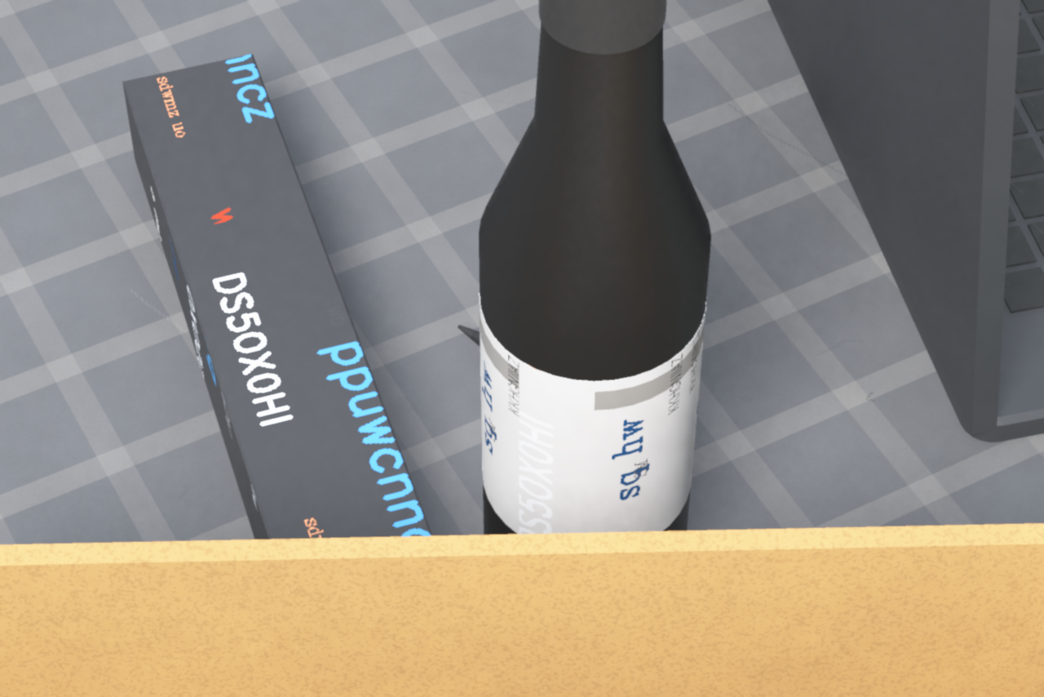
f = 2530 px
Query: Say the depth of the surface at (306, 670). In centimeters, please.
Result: 64.1 cm
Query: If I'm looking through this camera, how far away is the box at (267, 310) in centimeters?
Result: 76.8 cm
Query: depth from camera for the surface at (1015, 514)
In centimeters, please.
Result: 76.5 cm
